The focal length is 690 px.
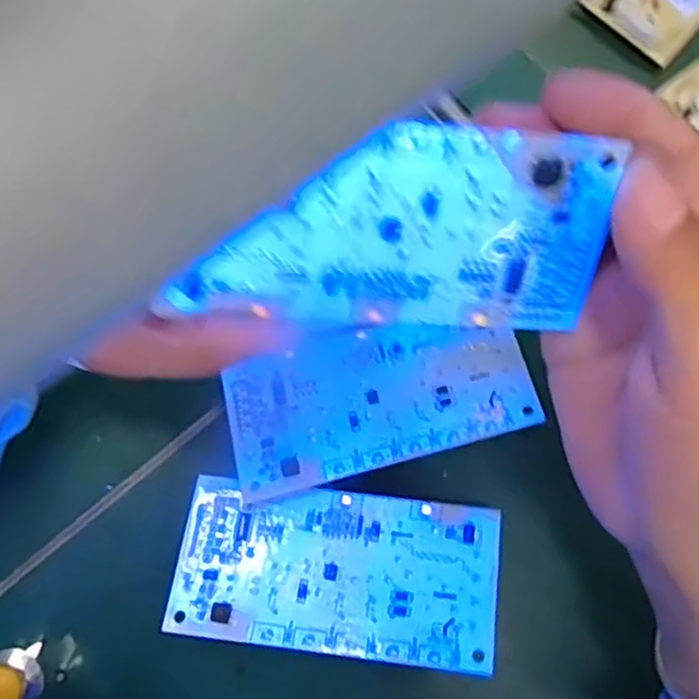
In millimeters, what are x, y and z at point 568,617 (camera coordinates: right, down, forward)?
(90, 109, 280)

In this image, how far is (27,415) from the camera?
0.261 metres

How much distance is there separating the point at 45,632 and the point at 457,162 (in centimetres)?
22.7

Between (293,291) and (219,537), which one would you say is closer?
(293,291)

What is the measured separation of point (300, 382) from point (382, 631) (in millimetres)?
95

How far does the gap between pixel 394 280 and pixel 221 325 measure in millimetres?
48

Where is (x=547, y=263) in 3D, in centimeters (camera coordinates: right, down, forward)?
(5.3, -2.3, 18.0)

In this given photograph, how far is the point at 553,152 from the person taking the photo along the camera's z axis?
162 mm

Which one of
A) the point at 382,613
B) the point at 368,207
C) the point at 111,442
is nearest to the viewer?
the point at 368,207

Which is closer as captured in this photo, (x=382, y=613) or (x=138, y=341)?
(x=138, y=341)

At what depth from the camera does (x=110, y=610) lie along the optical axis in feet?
0.885

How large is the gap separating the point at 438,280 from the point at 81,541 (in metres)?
0.180

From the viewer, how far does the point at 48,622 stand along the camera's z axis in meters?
0.268

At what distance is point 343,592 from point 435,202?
0.149m

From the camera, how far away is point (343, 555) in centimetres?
25.6

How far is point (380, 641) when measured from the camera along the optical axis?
24.4cm

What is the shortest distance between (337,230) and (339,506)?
12.6cm

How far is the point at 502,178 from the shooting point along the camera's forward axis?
166mm

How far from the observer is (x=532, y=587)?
0.943 ft

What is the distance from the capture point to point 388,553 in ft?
0.838

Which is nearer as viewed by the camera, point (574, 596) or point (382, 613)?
point (382, 613)

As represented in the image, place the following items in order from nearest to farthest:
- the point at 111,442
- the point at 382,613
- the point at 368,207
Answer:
the point at 368,207 → the point at 382,613 → the point at 111,442

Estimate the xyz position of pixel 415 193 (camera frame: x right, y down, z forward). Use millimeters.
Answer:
(17, -38, 168)
